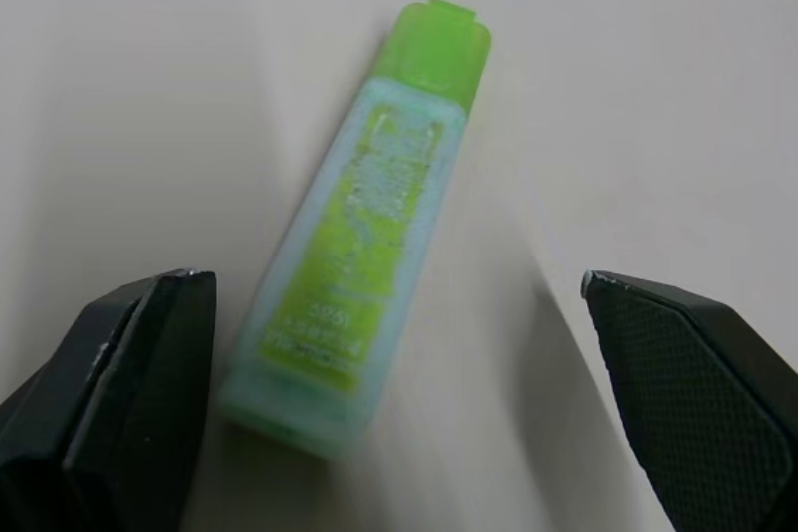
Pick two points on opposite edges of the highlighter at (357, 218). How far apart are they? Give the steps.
Actual size ≈ 2.5 cm
Opposite edges: (304, 199), (428, 245)
Size in the image = √((428 - 304)² + (245 - 199)²) = 132 px
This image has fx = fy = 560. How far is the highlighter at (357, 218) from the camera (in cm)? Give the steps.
Depth = focal length · actual size / size in the image = 560 · 2.5 / 132 = 10.6 cm
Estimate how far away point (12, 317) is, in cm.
9.6
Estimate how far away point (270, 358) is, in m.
0.09
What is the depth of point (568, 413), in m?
0.10
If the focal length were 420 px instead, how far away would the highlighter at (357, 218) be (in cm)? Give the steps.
Depth = focal length · actual size / size in the image = 420 · 2.5 / 132 = 8.0 cm
